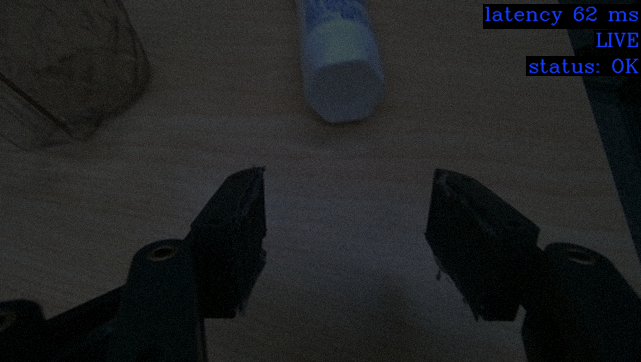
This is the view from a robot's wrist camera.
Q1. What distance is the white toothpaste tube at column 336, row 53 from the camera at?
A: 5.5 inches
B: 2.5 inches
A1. A

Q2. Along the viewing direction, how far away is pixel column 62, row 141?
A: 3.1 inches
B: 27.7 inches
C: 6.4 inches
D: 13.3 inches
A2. C

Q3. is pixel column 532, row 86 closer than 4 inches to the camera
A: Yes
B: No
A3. B

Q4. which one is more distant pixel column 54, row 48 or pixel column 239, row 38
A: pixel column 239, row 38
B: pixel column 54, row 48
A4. A

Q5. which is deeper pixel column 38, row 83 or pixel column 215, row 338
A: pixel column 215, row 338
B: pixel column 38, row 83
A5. B

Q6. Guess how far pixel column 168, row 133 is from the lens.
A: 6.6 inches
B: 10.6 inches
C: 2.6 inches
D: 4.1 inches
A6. A

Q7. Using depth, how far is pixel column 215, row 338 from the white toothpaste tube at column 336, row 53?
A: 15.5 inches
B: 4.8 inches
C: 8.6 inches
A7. B

